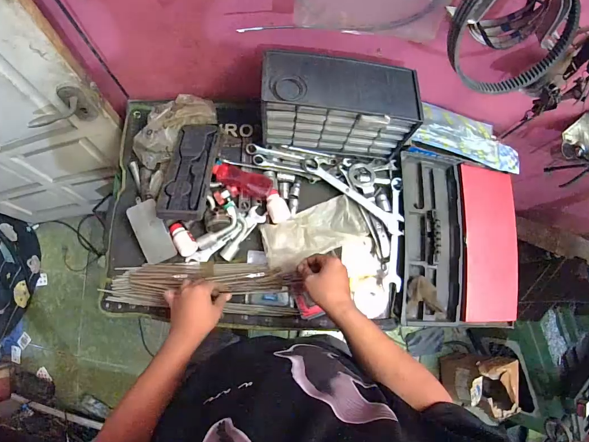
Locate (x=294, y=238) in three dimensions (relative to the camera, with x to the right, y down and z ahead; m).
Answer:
(0.000, 0.036, 0.716)

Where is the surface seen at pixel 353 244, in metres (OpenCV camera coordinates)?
(0.126, 0.048, 0.740)

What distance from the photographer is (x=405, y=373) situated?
0.445 m

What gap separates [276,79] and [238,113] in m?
0.518

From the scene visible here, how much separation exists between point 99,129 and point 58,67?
0.862 ft

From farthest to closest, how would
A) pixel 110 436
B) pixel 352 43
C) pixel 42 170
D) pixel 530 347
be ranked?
pixel 530 347
pixel 42 170
pixel 352 43
pixel 110 436

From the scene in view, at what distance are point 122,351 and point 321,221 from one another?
1.185m

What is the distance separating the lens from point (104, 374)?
4.191ft

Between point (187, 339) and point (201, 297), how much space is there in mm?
87

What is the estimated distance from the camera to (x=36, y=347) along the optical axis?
1.265 meters

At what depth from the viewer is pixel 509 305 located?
2.423ft

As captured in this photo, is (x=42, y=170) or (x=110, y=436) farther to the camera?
(x=42, y=170)

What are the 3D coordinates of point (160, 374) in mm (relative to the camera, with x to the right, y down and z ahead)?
(-184, 214, 427)

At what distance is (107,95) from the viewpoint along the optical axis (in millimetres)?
699

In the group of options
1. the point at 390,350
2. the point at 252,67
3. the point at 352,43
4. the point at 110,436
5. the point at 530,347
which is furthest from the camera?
the point at 530,347

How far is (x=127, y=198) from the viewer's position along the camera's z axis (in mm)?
699

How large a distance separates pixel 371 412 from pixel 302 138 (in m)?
0.559

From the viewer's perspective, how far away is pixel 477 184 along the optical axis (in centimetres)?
78.6

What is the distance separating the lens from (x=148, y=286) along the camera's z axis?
0.673m

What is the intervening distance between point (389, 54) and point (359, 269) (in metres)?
0.455

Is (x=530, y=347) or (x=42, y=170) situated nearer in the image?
(x=42, y=170)

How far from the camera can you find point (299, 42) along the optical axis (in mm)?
623
